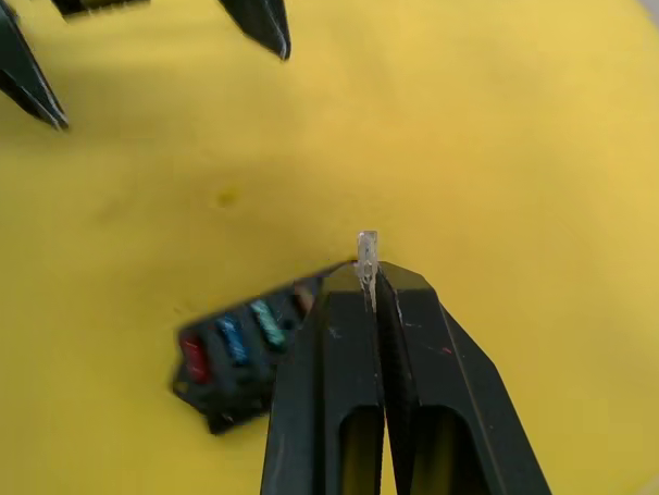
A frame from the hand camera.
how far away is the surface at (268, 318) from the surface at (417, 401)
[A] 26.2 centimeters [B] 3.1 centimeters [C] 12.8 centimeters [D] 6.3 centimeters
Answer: C
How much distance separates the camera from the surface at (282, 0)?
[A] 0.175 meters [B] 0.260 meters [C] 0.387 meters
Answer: A
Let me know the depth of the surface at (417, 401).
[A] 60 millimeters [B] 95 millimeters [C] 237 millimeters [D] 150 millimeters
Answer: A
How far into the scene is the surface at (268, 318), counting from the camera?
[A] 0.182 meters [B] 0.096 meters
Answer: A
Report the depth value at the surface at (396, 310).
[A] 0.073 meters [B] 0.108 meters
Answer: A
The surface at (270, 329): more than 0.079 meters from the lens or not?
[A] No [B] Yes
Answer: B
